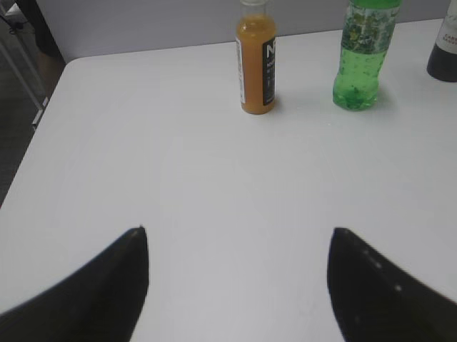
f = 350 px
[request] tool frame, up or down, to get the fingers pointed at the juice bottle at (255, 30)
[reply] up
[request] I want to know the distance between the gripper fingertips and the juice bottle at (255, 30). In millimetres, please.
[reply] 335
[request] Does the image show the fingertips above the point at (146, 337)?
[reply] yes
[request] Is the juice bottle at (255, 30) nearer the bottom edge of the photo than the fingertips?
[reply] no
